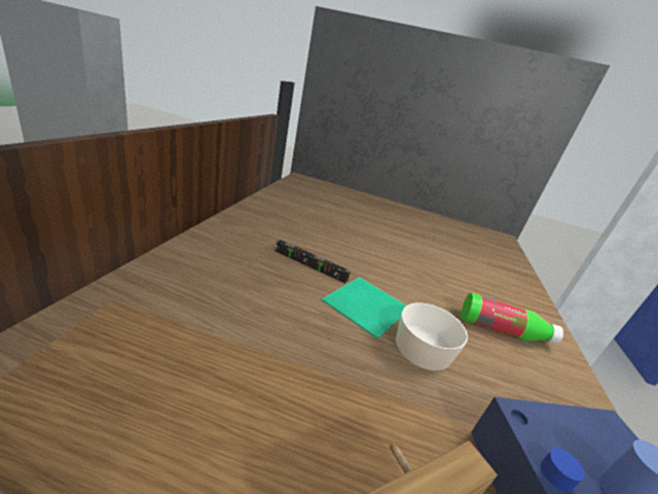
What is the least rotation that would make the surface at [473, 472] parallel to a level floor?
0°.

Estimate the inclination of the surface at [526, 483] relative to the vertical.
0°.

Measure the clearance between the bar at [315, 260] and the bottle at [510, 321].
206 mm.

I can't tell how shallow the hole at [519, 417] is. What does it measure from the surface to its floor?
5 mm.

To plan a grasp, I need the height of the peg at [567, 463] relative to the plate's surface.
17 mm.

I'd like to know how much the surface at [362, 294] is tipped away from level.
0°.

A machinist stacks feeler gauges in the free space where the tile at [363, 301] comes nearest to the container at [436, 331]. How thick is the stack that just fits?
13 mm.

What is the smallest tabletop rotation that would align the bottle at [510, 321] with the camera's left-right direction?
15°.

